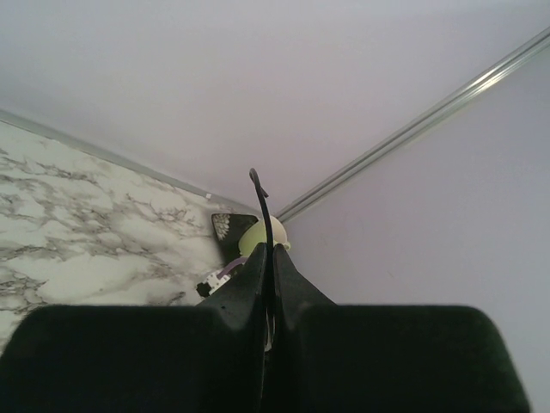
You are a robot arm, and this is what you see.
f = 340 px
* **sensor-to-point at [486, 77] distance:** 81.0cm
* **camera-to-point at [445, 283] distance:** 75.9cm
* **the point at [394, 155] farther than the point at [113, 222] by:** 30.3cm
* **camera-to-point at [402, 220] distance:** 86.0cm
